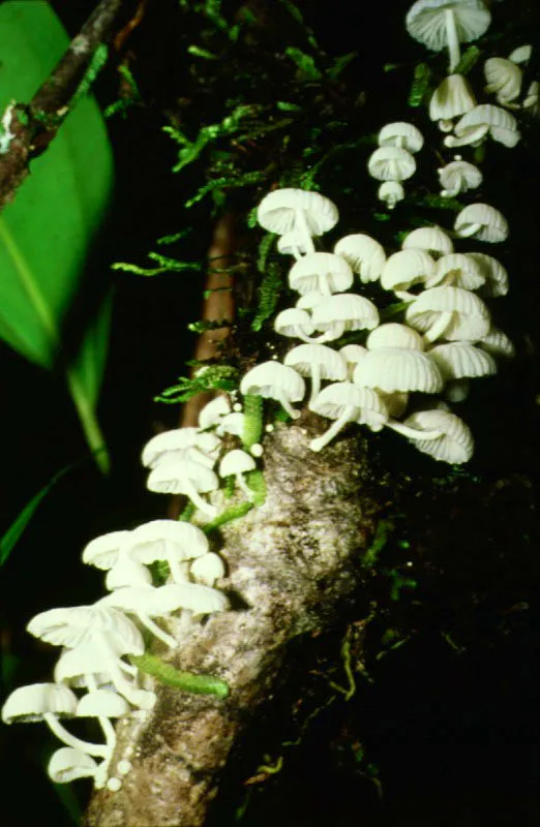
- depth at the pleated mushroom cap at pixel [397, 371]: 10cm.
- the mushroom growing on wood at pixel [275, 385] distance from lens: 10cm.
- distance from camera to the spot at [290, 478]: 11cm.
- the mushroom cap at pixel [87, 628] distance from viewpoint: 11cm.
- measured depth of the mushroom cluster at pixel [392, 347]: 10cm.
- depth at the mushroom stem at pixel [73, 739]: 11cm.
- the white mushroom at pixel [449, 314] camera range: 11cm.
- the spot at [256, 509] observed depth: 11cm.
